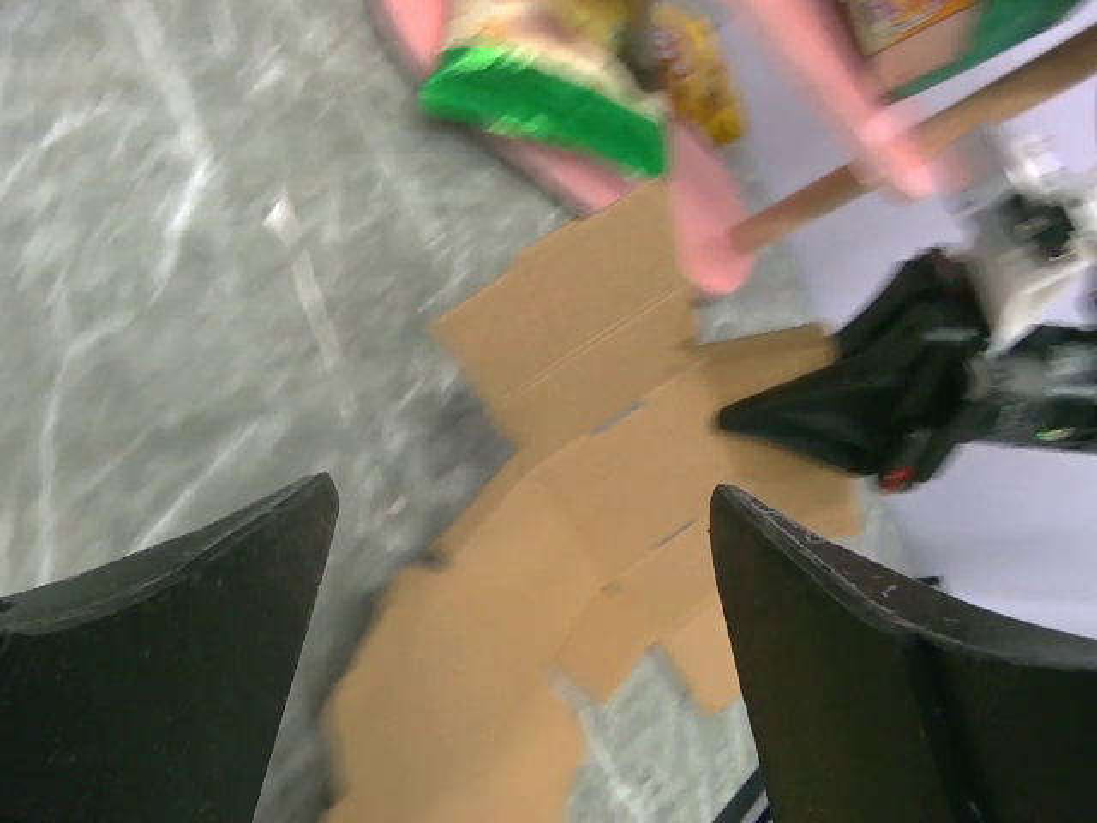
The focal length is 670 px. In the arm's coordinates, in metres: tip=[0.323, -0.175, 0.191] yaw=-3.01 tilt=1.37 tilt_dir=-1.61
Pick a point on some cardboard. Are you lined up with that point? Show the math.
Cardboard: pixel (576, 570)
Spot straight below the gripper: (242, 596)
Offset right in the image ≈ 0.170 m
Offset up in the image ≈ 0.032 m
Image right, in the arm's axes = (cos(yaw), sin(yaw)) = (cos(-3.01), sin(-3.01)) = (-0.991, -0.131)
Image up, in the arm's axes = (-sin(yaw), cos(yaw)) = (0.131, -0.991)
Move = offset right × image right + offset up × image up = 0.170 × (-0.991, -0.131) + 0.032 × (0.131, -0.991) = (-0.164, -0.054) m
Goal = tip + move = (0.323, -0.175) + (-0.164, -0.054) = (0.159, -0.229) m
Length of the move = √((-0.164)² + (-0.054)²) = 0.173 m
Lined up (within 0.02 m)? 0.173 ≥ 0.02, so no
